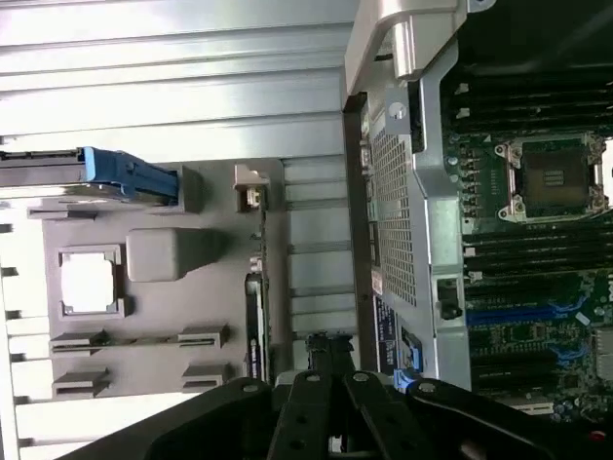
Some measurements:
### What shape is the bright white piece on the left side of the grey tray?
Roughly square

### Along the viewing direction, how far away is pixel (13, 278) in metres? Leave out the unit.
0.348

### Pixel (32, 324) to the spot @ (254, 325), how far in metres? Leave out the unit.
0.230

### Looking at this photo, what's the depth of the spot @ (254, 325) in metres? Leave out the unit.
0.271

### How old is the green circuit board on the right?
The photo can't show how old the circuit board is.

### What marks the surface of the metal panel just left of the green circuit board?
A grid of small holes

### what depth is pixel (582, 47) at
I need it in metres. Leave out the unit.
0.293

